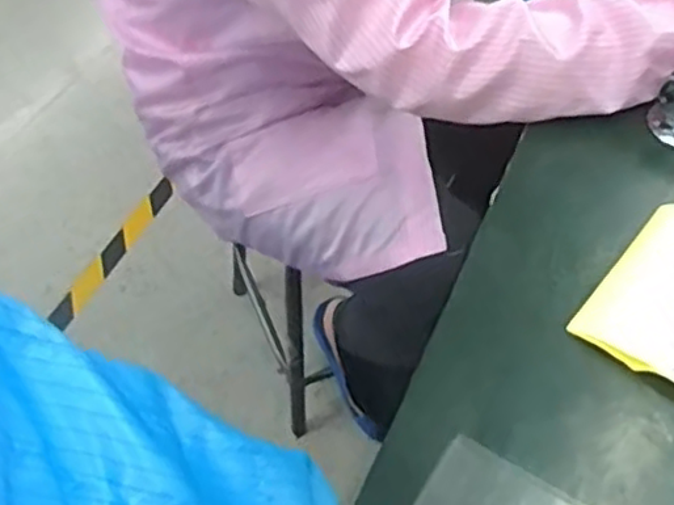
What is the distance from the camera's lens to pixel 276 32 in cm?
72.3

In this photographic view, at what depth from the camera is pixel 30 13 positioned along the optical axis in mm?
2086

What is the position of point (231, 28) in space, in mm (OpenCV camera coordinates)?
(-99, -211, 726)

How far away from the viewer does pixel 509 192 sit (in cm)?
54.2

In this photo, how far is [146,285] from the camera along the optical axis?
4.715 feet

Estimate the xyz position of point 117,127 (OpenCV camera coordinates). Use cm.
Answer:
(-48.0, -27.3, 170.8)

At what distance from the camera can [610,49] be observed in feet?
1.811

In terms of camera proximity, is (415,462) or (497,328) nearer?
(415,462)

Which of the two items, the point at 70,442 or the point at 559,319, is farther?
the point at 559,319

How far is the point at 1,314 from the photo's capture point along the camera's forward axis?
20.6 cm

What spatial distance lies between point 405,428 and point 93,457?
0.254 m

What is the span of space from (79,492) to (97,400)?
2.4 cm

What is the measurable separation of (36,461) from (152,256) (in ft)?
4.270

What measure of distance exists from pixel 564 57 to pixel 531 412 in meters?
0.264

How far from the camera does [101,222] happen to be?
1520 millimetres

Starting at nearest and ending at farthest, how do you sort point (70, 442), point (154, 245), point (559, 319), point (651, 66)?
point (70, 442) → point (559, 319) → point (651, 66) → point (154, 245)

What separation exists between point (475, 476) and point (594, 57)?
31.4 cm

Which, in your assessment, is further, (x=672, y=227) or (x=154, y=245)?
(x=154, y=245)

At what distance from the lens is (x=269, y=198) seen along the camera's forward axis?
0.797 m

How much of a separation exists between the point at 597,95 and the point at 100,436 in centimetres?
45.8

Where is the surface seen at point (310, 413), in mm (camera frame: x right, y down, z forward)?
(-42, 254, 1249)

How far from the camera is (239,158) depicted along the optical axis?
31.86 inches

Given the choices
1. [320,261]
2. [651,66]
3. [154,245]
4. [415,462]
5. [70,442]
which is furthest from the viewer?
[154,245]
